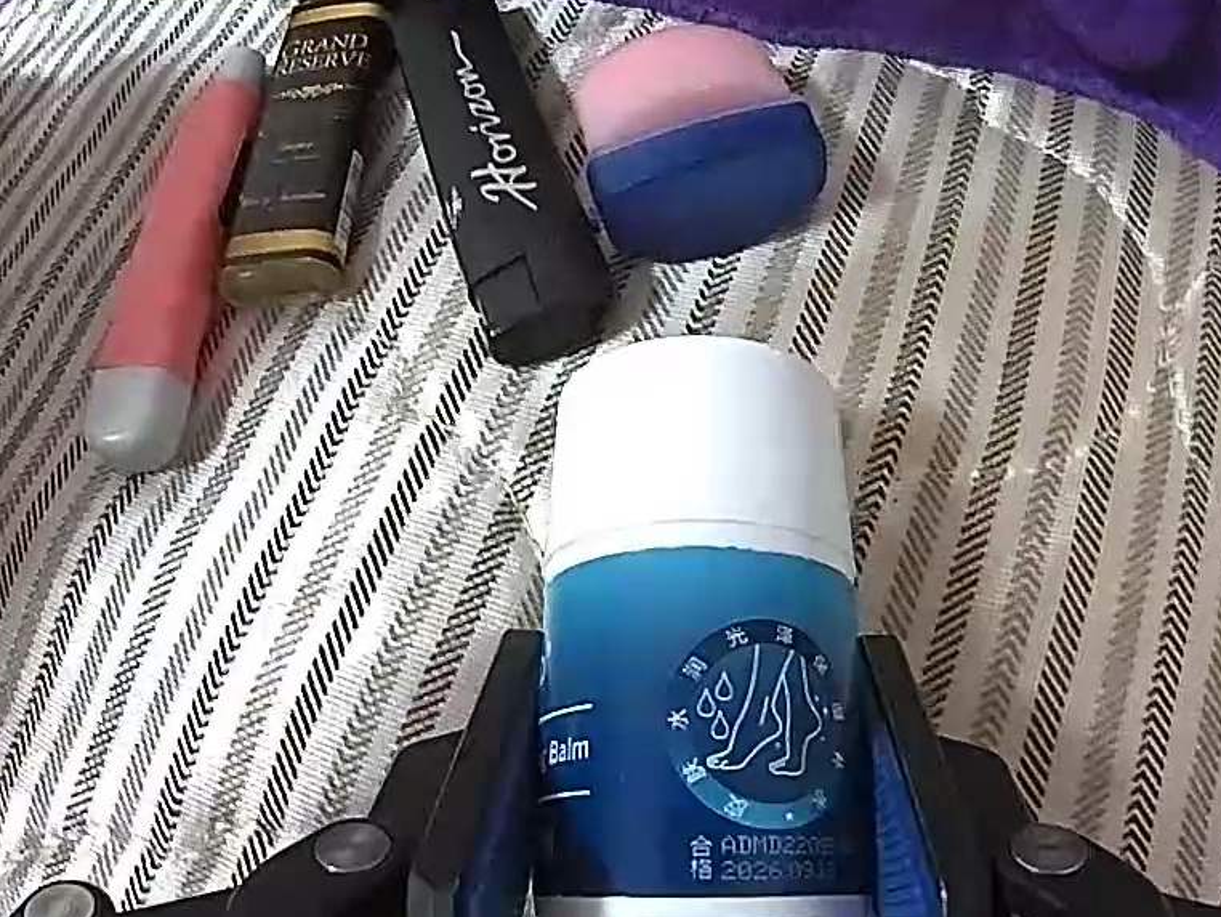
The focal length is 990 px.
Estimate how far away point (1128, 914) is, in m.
0.065
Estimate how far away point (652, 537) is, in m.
0.099
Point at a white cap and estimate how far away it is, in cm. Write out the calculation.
Pixel: (683, 444)
Edges: (553, 454), (843, 459)
Size in pixels = √((843 - 553)² + (459 - 454)²) = 290 px
Physical size ≈ 3.3 cm
Depth = focal length · physical size / size in pixels = 990 · 3.3 / 290 = 11.3 cm
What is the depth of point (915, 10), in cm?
15.8
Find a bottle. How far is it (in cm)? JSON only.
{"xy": [701, 749], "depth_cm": 8.8}
